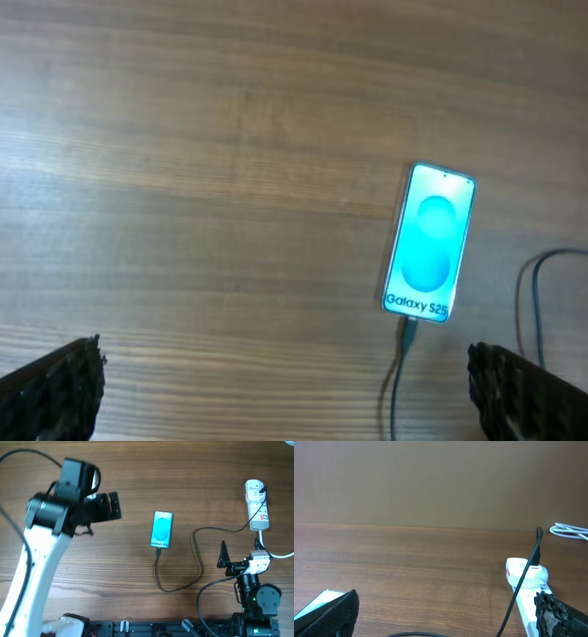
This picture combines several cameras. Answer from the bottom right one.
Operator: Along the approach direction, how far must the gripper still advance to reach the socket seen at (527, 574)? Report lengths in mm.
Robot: 199mm
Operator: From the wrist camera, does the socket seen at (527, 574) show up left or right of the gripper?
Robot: Right
